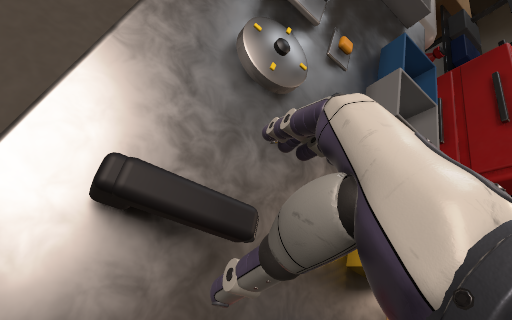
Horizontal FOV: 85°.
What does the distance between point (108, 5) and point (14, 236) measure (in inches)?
57.80

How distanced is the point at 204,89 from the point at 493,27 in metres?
7.218

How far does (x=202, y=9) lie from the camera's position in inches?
22.89

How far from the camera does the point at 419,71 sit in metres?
1.001

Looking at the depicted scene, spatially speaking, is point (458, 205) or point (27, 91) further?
point (27, 91)

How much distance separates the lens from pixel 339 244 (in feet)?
0.320

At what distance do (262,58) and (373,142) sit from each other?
20.58 inches

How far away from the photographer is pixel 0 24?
1128 mm

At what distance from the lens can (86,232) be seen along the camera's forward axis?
0.355 m

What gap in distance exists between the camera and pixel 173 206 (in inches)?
12.77

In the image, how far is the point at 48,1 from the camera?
125.8cm

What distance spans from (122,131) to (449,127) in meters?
1.546

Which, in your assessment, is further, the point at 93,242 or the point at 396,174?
the point at 93,242

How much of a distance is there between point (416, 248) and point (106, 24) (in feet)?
5.452

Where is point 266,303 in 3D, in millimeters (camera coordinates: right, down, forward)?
(17, 233, 458)

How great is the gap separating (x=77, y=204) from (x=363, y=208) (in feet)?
1.248

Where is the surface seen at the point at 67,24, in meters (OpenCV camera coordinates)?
(-0.851, -0.612, 1.272)

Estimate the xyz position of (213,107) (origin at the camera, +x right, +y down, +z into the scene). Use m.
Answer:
(-0.078, -0.097, 0.521)

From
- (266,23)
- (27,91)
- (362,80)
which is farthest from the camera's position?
(27,91)

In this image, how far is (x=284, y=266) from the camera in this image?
0.380 feet

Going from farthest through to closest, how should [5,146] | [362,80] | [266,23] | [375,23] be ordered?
[375,23], [362,80], [266,23], [5,146]

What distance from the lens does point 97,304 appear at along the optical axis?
33.9 centimetres

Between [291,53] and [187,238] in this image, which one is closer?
[187,238]
